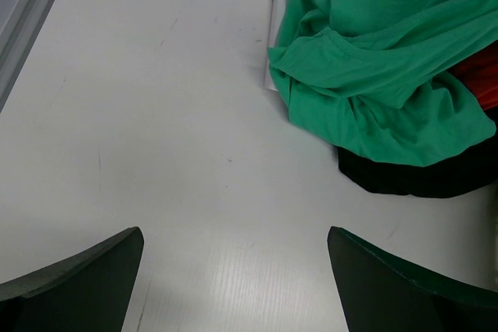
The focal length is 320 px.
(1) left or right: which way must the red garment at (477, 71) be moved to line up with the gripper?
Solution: Left
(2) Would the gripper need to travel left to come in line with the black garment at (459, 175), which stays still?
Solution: No
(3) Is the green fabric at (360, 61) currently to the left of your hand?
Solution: No
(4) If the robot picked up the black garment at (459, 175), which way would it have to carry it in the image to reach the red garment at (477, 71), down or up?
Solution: Up
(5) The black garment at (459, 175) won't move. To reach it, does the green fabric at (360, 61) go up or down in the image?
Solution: Down
